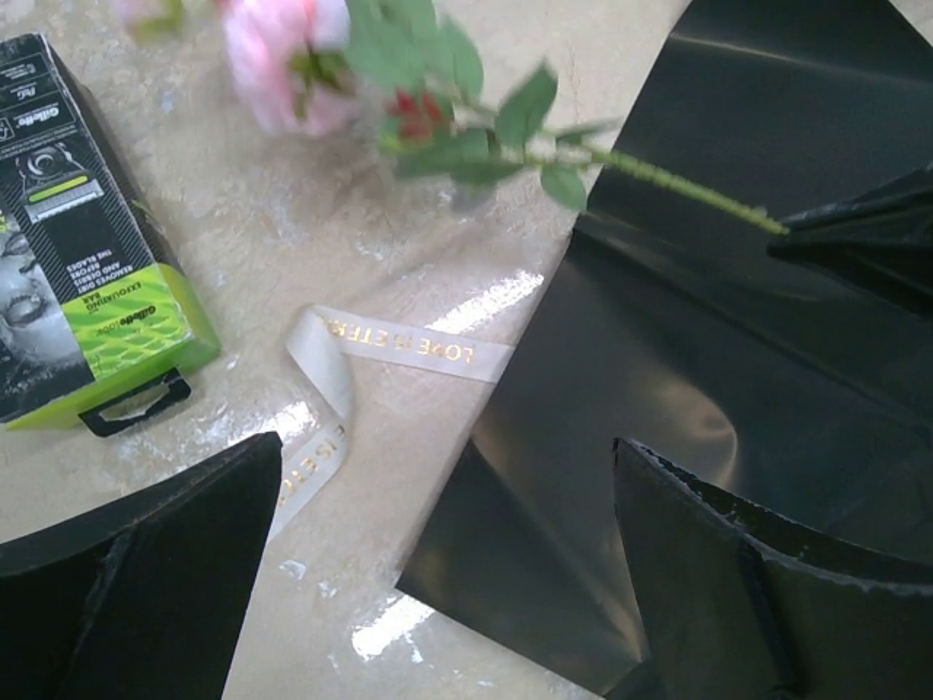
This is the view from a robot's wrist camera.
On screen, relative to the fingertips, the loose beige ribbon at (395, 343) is higher.
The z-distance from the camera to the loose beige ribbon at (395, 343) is 352 mm.
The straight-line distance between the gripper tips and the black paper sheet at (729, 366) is 293 mm.
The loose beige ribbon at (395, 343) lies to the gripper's left.
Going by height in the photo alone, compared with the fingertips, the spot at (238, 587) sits lower.
